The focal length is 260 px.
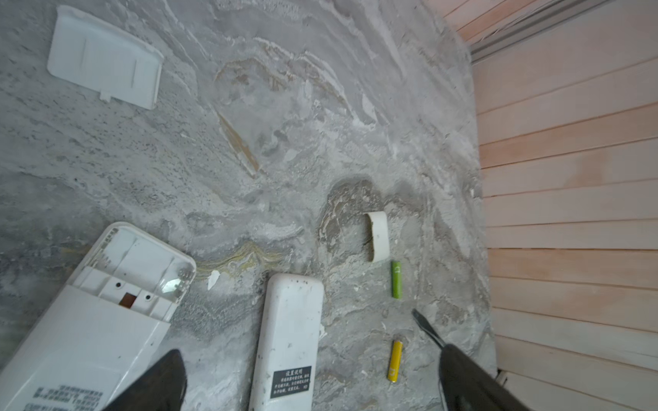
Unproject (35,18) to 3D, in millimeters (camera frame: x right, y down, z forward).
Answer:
(-150, -90, 124)

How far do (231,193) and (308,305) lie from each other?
0.105 metres

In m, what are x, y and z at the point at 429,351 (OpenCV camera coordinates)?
(0.146, 0.202, 0.383)

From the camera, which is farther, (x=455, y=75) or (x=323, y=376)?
(x=455, y=75)

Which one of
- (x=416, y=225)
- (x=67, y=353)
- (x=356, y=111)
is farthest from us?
(x=416, y=225)

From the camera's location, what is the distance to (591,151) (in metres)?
0.549

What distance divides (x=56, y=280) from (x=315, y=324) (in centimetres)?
16.8

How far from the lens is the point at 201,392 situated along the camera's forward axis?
0.162 m

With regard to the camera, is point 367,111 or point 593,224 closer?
point 367,111

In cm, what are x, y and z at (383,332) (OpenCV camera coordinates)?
(6.4, 14.3, 30.9)

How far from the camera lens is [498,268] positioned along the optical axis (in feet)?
2.130

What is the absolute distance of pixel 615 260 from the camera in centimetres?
52.8

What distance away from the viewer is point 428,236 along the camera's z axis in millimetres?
409

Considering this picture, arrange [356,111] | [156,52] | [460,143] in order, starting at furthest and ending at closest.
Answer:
1. [460,143]
2. [356,111]
3. [156,52]

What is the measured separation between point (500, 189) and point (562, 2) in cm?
35.2

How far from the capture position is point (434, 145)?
1.469ft

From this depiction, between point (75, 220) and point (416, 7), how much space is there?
0.518 meters

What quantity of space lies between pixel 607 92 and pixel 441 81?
325 millimetres

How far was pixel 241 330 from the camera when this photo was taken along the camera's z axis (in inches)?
7.34

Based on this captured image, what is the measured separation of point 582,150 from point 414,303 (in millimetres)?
488

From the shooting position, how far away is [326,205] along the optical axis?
25.9cm

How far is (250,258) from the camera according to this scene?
19.6 cm

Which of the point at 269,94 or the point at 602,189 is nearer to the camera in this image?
the point at 269,94
